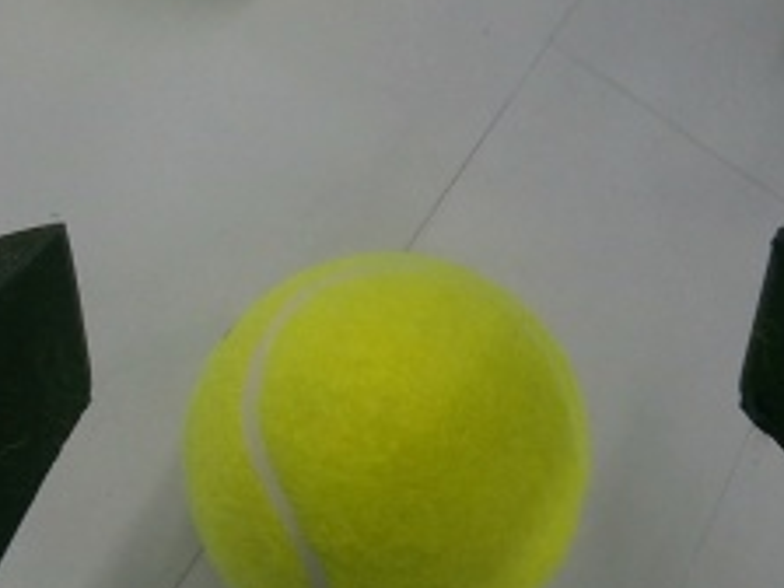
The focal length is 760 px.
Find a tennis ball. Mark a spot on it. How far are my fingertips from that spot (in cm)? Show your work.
Where the fingertips would meet: pixel (400, 296), depth ~ 10.8 cm
Tennis ball: pixel (390, 456), depth ~ 10.0 cm
Ahead = object depth - fingertip depth = 10.0 - 10.8 = -0.8 cm
Right of the fingertips ~ -0.2 cm
Down from the fingertips ~ 2.1 cm
Straight-line distance = sqrt(ahead**2 + right**2 + down**2) = sqrt((-0.8)**2 + (-0.2)**2 + 2.1**2) = 2.3 cm
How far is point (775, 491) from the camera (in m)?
0.179
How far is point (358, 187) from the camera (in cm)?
18.1
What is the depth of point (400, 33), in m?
0.196
